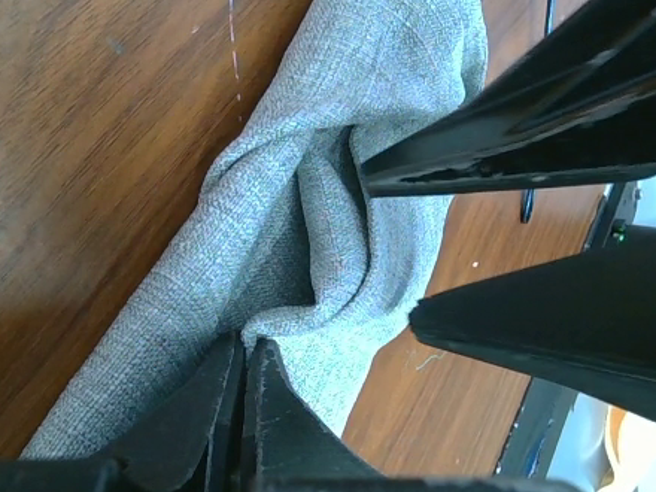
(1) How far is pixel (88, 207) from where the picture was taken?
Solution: approximately 11.5cm
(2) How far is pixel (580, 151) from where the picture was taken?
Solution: approximately 10.1cm
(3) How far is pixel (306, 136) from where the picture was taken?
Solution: approximately 14.0cm
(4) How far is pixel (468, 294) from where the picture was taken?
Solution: approximately 15.4cm
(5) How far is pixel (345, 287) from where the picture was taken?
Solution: approximately 13.8cm
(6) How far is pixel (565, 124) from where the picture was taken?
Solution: approximately 10.2cm
